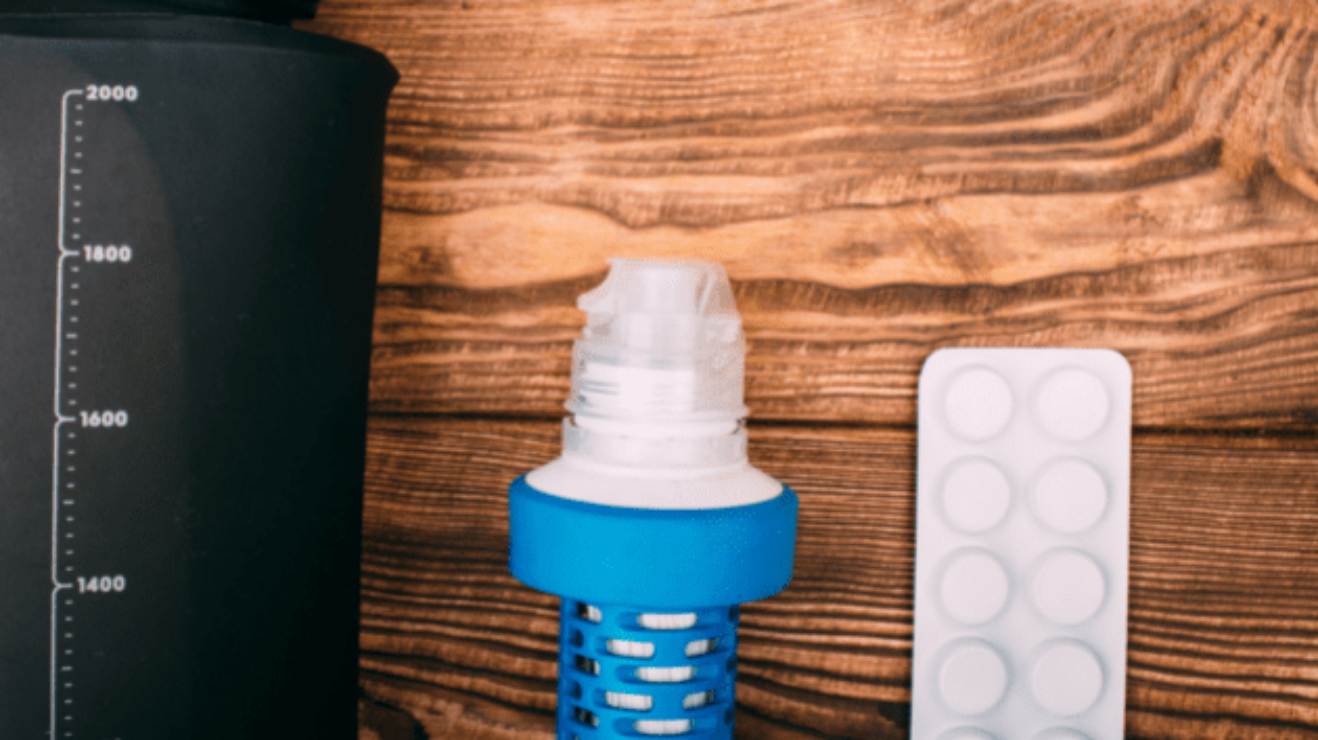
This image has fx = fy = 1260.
the clear plastic cap near (660, 345) real width (centimetres): 3.3
depth reading for the white filter nozzle near (657, 396) (centimetres): 22.3
the white filter nozzle near (657, 396) longest dimension (centimetres): 4.5
the clear plastic cap near (660, 345) depth (from camera) (centimetres): 22.8
